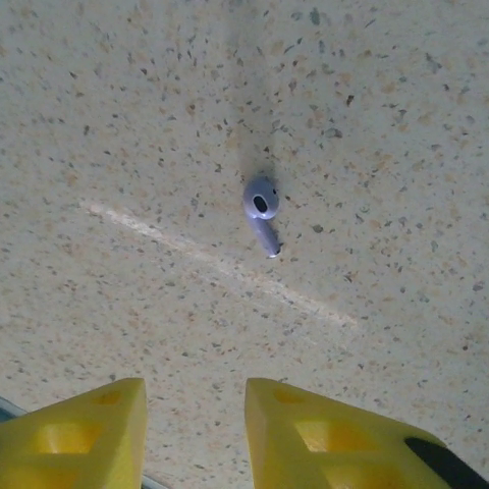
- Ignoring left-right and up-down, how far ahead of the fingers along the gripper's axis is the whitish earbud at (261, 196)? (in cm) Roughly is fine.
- That'd be 7 cm.
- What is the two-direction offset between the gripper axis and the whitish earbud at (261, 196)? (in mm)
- Shift 24 mm right and 25 mm up.
